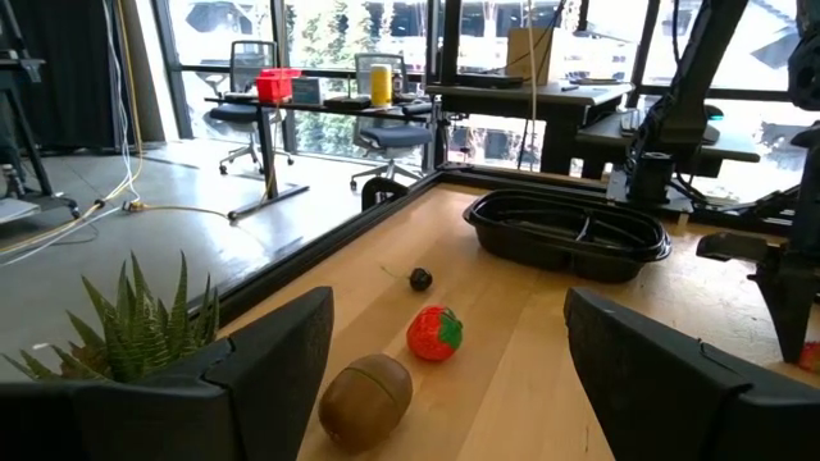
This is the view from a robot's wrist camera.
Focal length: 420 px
Is the red strawberry at column 433, row 332 more than 0.02 meters wide, edge to edge? Yes
Which one is more distant from the lens: the brown fruit or the red strawberry at column 433, row 332? The red strawberry lies farther out.
